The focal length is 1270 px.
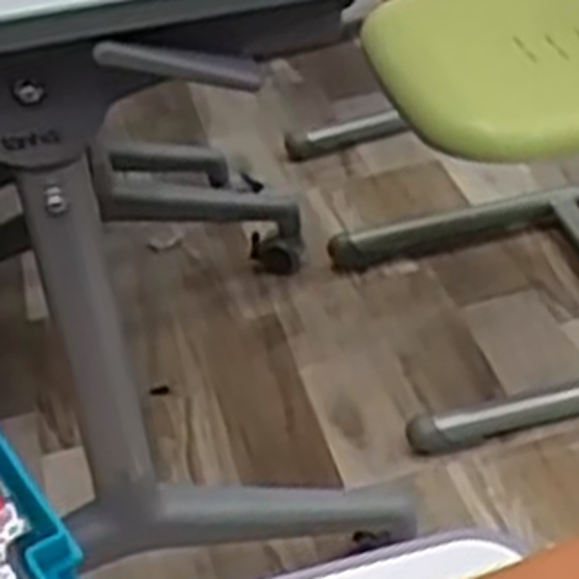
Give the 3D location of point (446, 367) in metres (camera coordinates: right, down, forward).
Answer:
(0.167, 0.083, 1.347)

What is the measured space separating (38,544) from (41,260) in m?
1.204

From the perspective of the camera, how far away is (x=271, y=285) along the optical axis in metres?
1.529

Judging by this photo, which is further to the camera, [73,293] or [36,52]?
[73,293]

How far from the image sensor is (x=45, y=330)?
1.556m

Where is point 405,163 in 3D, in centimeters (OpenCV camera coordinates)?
(14.5, -15.8, 157.5)

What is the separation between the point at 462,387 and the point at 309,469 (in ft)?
0.609

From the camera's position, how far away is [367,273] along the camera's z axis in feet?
4.813

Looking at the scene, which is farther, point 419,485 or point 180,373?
point 180,373

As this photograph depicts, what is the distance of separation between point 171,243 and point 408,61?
1.775 feet

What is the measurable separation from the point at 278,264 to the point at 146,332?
0.583 feet

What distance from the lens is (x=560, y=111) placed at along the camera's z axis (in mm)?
1070

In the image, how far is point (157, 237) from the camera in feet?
5.232

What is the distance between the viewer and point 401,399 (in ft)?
4.246

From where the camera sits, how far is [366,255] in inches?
57.94

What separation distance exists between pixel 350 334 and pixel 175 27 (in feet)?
2.663

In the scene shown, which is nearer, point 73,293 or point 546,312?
point 546,312

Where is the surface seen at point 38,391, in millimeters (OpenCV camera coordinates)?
(-274, 110, 1410)

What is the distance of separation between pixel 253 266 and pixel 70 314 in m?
0.238

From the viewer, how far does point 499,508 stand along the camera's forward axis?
119.0 centimetres

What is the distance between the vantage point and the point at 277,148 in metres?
1.661

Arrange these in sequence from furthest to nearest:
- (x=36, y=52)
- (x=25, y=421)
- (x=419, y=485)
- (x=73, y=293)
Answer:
(x=73, y=293) > (x=25, y=421) > (x=419, y=485) > (x=36, y=52)

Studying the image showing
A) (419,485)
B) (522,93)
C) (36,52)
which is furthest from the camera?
(419,485)
